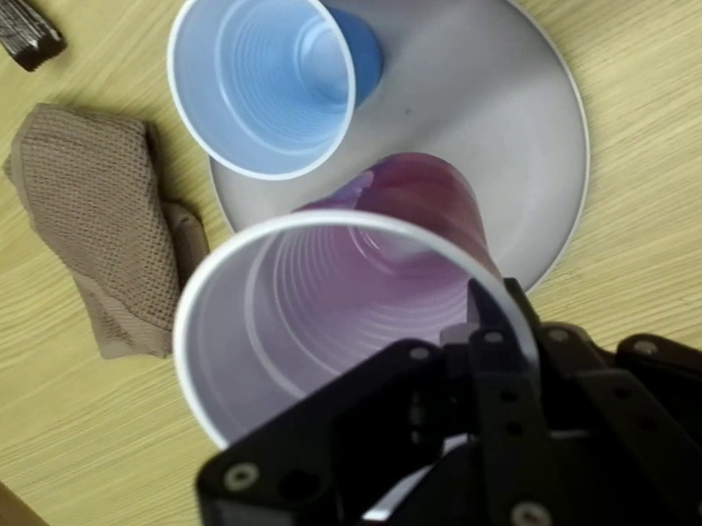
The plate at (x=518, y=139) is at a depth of 34 cm.
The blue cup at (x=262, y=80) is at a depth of 32 cm.
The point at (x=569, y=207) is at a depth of 34 cm.
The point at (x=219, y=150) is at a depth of 28 cm.
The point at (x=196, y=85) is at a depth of 28 cm.
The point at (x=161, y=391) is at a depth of 56 cm.
